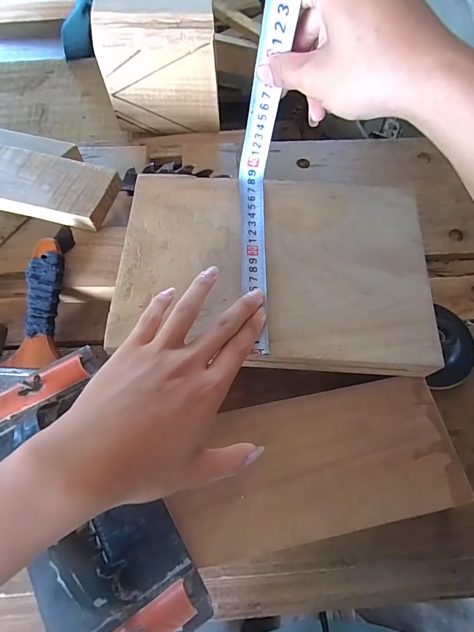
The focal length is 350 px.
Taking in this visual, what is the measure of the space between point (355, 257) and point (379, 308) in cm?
5.2

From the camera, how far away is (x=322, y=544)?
291 mm

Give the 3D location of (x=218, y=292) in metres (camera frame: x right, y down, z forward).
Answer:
(-0.016, -0.021, 0.307)

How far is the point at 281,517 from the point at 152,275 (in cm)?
22.1

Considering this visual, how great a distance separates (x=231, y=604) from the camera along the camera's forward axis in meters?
0.29

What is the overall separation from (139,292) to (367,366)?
20.0 cm

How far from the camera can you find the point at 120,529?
255 millimetres

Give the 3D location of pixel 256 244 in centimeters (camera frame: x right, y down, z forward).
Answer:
(1.8, -6.6, 32.6)

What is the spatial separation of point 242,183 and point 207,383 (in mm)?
216

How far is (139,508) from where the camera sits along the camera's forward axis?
261 millimetres

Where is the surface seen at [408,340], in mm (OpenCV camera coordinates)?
(142, 20, 292)

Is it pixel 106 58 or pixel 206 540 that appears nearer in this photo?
pixel 206 540

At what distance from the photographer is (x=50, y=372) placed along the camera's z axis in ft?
0.95

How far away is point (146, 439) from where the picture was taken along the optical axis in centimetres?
20.4

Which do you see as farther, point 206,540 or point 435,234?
point 435,234

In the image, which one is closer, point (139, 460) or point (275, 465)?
point (139, 460)

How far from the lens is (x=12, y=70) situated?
590 millimetres

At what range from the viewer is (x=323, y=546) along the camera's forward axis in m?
0.29

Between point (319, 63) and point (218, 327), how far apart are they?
177 mm

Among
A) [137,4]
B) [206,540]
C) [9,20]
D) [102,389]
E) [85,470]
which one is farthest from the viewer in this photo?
[9,20]

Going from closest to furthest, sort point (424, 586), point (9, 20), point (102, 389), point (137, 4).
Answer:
1. point (102, 389)
2. point (424, 586)
3. point (137, 4)
4. point (9, 20)

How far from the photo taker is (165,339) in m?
0.24

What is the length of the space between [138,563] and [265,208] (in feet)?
1.01
